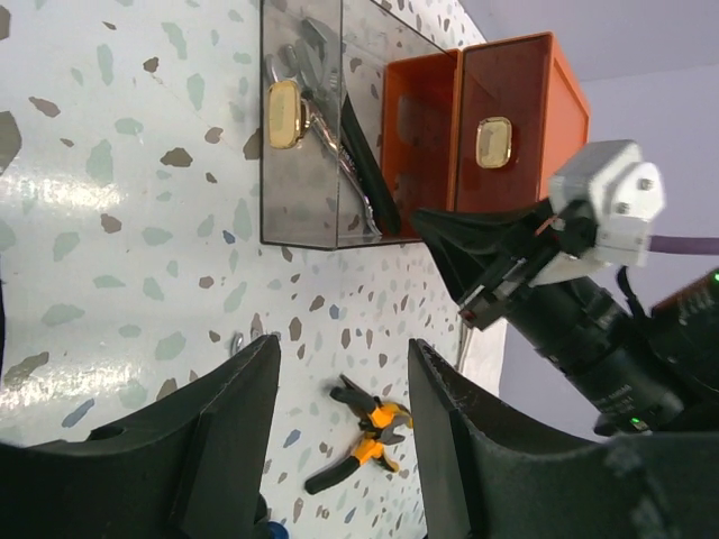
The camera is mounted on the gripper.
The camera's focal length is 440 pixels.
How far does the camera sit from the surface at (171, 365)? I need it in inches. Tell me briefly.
The surface at (171, 365) is at a depth of 9.9 in.
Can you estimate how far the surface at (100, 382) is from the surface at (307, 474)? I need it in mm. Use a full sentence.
A straight line from the surface at (307, 474) to the surface at (100, 382) would be 207 mm long.
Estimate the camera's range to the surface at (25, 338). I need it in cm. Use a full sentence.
Measured from the camera, the surface at (25, 338) is 18.9 cm away.
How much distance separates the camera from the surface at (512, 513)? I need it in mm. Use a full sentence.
From where the picture was taken, the surface at (512, 513) is about 55 mm away.
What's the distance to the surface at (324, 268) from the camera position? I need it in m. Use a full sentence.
Relative to the camera, the surface at (324, 268) sits at a depth of 0.361 m.
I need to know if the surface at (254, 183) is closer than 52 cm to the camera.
yep
